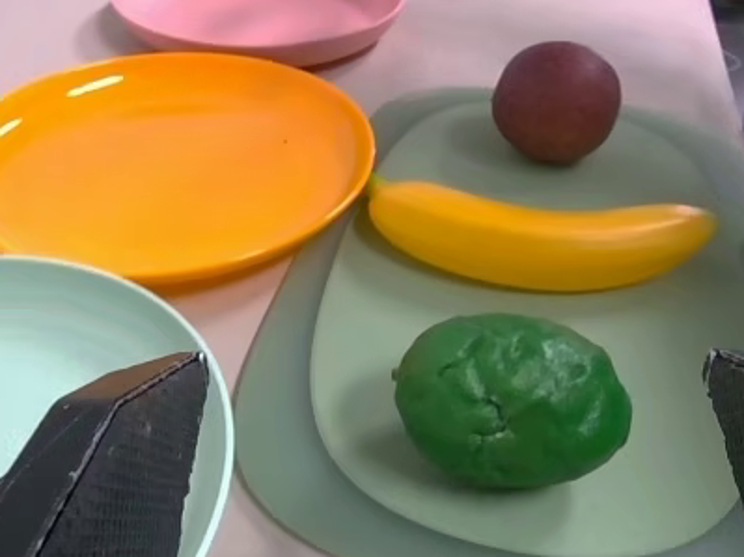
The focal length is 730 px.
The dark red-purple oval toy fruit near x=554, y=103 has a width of 6.0 cm.
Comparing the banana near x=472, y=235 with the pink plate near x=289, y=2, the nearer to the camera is the banana.
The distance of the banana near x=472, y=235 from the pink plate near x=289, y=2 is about 32.0 cm.
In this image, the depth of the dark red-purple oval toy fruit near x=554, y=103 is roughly 35.0 cm.
